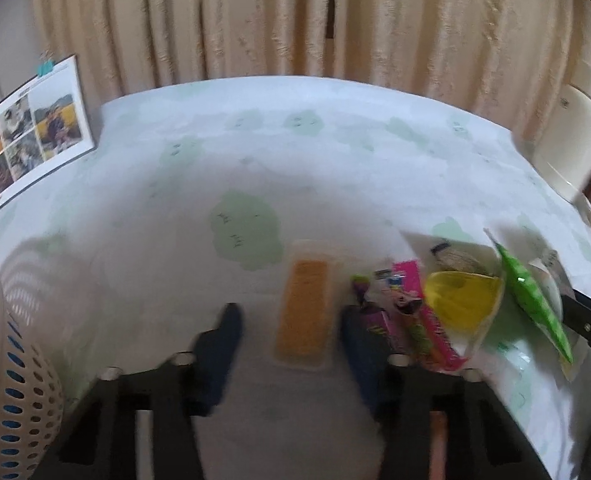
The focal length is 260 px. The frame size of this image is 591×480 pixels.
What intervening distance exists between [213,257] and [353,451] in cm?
13.0

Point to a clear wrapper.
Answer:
(305, 314)

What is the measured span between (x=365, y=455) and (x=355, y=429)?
0.048ft

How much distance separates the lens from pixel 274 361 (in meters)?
0.112

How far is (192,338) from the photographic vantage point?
11.5 centimetres

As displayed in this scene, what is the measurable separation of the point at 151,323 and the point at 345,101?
0.319m

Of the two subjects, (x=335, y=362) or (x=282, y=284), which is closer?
(x=335, y=362)

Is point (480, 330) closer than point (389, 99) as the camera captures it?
Yes

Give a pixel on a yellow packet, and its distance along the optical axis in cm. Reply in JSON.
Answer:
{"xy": [463, 298], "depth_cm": 11.2}

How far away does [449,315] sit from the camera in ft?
0.375

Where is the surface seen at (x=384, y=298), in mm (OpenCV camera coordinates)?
(47, 31, 128)

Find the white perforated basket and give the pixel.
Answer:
(18, 378)

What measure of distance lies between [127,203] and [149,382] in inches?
6.51

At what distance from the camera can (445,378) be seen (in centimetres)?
6.6

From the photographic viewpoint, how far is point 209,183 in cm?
19.3

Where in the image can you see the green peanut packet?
[534,295]

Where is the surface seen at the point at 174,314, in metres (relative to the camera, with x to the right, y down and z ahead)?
(-0.065, 0.040, 0.123)

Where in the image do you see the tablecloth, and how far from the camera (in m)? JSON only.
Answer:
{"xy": [247, 161], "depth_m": 0.213}

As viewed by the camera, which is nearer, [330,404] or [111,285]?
[330,404]

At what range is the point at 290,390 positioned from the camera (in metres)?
0.102

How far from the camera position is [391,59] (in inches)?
24.70

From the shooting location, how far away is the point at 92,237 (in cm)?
15.3
